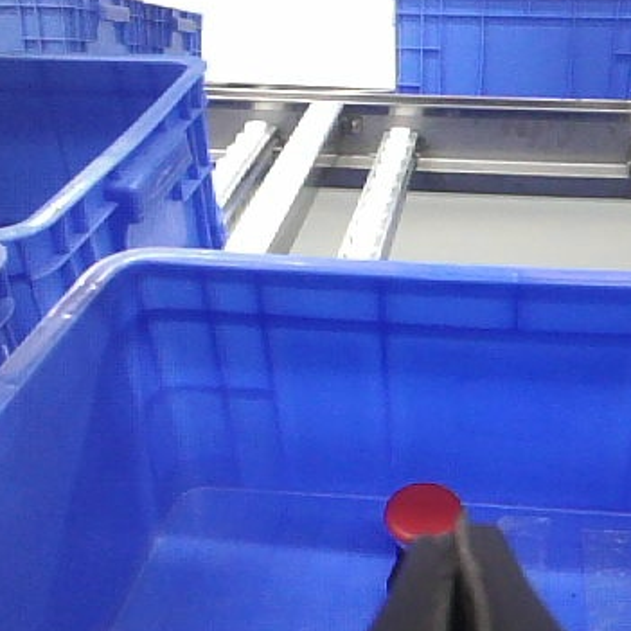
distance from fingertips to the red button?
[1] 77 millimeters [2] 156 millimeters [3] 318 millimeters
[3] 318 millimeters
